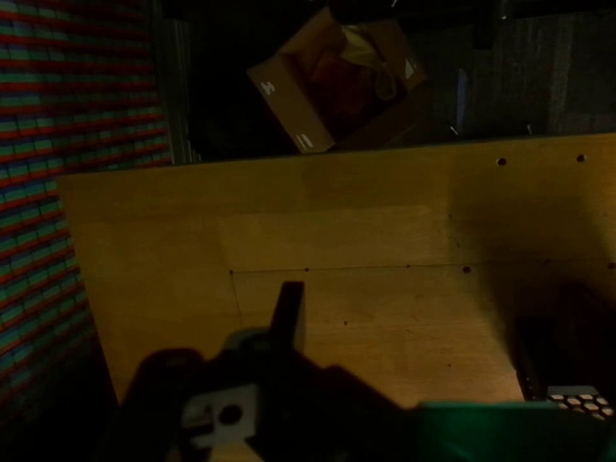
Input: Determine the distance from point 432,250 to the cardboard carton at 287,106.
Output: 80.7 cm.
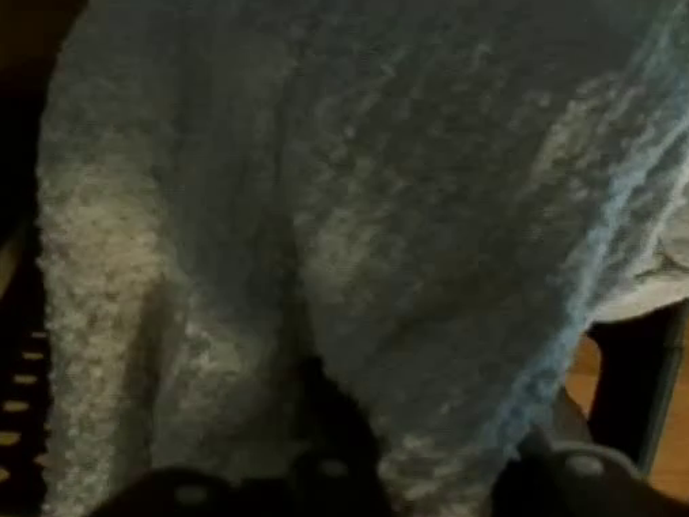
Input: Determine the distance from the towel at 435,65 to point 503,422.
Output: 5.0 cm.
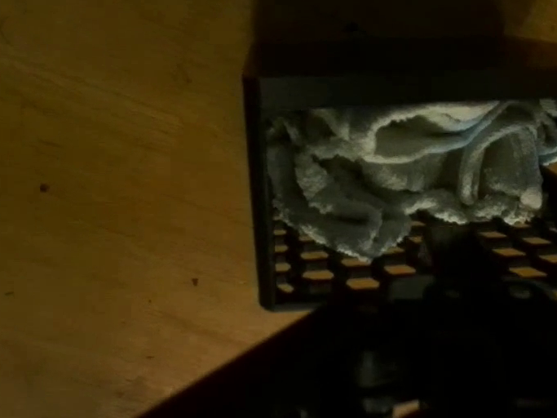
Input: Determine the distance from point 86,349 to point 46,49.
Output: 16.9 cm.
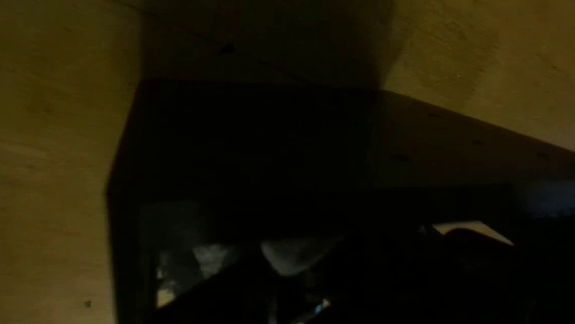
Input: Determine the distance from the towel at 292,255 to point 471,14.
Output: 19.4 cm.
